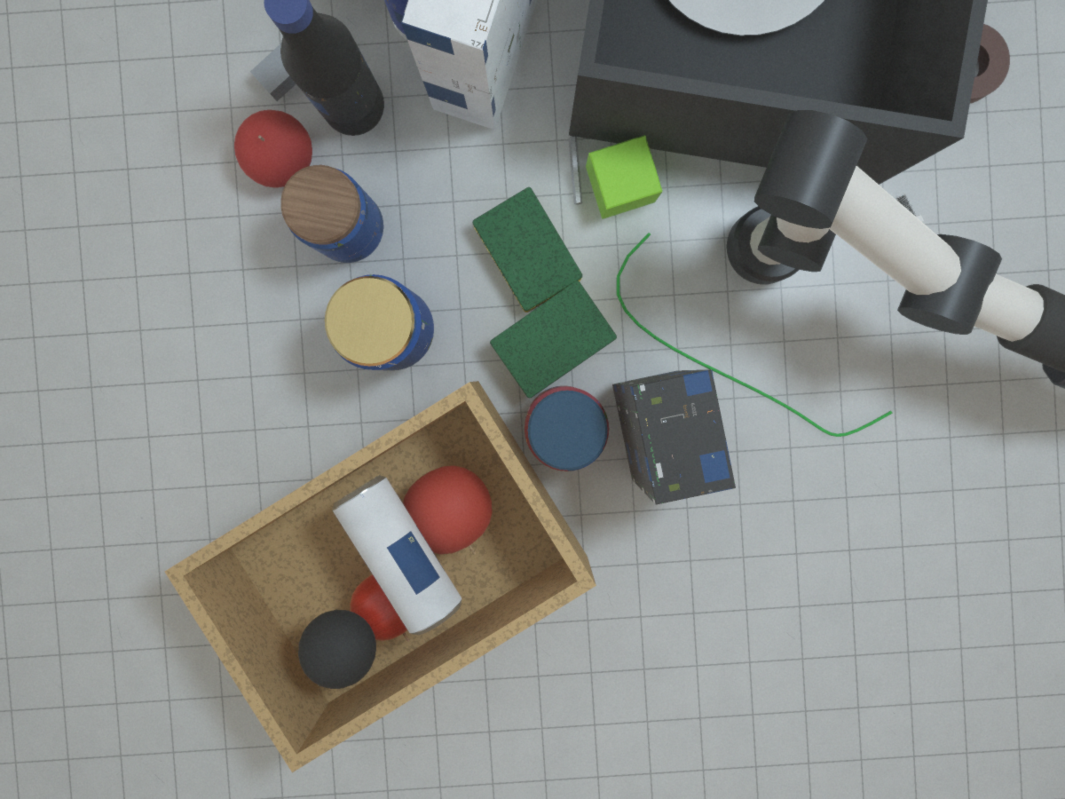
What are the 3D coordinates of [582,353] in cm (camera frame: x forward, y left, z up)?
(81.1, -4.6, 4.2)

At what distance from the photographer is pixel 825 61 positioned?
84.0cm

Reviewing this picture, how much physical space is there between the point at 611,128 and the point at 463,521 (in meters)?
0.377

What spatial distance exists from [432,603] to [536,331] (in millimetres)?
259

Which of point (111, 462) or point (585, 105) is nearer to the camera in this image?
point (585, 105)

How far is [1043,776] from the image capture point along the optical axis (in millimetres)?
862

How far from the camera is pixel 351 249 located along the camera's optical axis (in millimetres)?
779

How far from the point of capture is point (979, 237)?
2.781ft

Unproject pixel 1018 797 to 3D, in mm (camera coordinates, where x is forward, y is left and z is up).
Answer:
(863, -475, -389)

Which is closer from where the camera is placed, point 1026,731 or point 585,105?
point 585,105

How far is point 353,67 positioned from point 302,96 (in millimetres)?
155

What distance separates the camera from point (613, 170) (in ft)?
2.602

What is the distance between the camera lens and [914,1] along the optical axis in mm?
796

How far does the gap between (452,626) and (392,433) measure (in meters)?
0.230

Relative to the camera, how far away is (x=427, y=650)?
32.32 inches

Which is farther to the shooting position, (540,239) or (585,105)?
(540,239)

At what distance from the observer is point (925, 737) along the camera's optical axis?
0.861 metres
